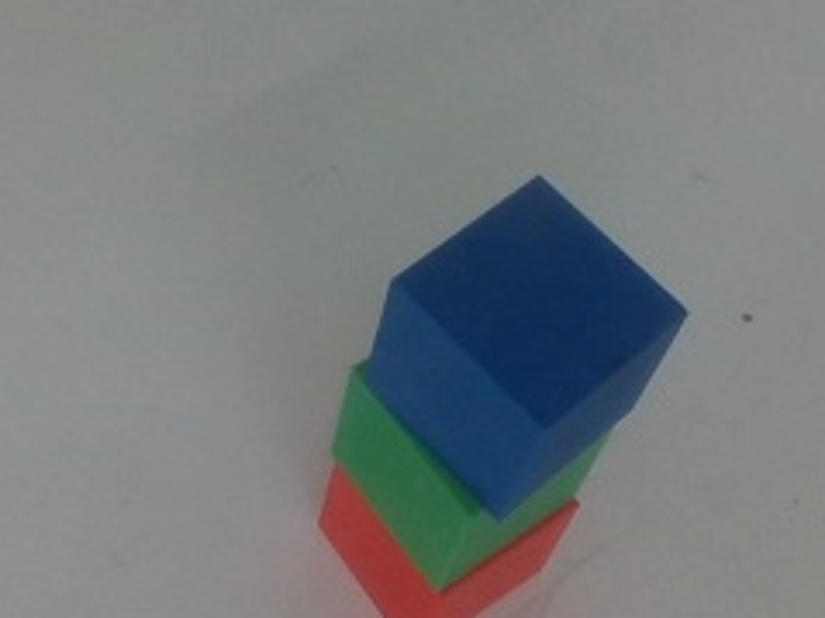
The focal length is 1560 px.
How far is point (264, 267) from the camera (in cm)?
56.9
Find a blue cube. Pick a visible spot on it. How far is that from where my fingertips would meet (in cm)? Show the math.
Where the fingertips would meet: pixel (417, 615), depth ≈ 11.9 cm
Blue cube: pixel (529, 326), depth ≈ 35.8 cm
Forward = object depth - fingertip depth = 35.8 - 11.9 = 23.9 cm
Right of the fingertips ≈ 3.4 cm
Down from the fingertips ≈ -0.4 cm
Total distance = √(forward² + right² + down²) = √(23.9² + 3.4² + (-0.4)²) = 24.1 cm
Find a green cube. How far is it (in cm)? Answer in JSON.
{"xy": [447, 533], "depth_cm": 39.9}
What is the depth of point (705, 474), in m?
0.532
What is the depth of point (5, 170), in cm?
58.3
